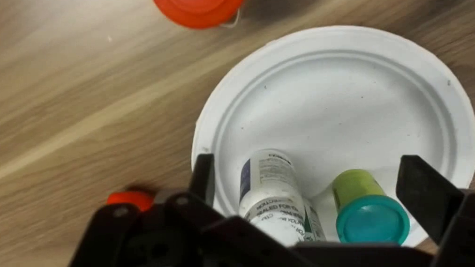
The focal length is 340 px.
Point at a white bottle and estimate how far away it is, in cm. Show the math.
Location: (271, 200)
Edges: (239, 197), (302, 197)
Size in pixels = 302 − 239 = 63 px
Physical size ≈ 4.3 cm
Distance from the camera = focal length × physical size ÷ size in pixels = 340 × 4.3 ÷ 63 = 23.2 cm
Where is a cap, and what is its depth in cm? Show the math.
Location: (373, 221)
Edges: (337, 218), (408, 219)
Size in pixels = √((408 − 337)² + (219 − 218)²) = 71 px
Physical size ≈ 4.9 cm
Distance from the camera = focal length × physical size ÷ size in pixels = 340 × 4.9 ÷ 71 = 23.5 cm
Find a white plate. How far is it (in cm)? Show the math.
Location: (342, 96)
Edges: (195, 129), (469, 101)
Size in pixels = √((469 − 195)² + (129 − 101)²) = 275 px
Physical size ≈ 19.8 cm
Distance from the camera = focal length × physical size ÷ size in pixels = 340 × 19.8 ÷ 275 = 24.5 cm
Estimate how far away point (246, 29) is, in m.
0.253
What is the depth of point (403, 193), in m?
0.155
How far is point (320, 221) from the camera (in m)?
0.311
